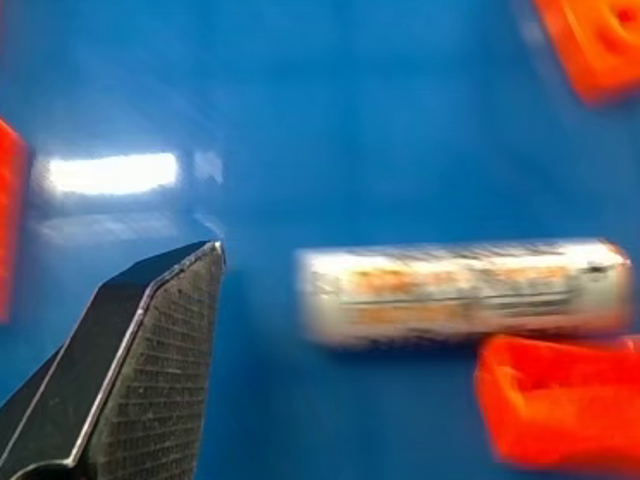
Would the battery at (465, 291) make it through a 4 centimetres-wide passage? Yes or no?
Yes.
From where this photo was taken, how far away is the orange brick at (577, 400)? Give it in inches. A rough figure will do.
4
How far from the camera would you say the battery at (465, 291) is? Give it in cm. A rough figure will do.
11
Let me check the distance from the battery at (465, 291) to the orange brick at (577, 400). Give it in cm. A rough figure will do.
2
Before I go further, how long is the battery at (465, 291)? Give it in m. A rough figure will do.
0.05
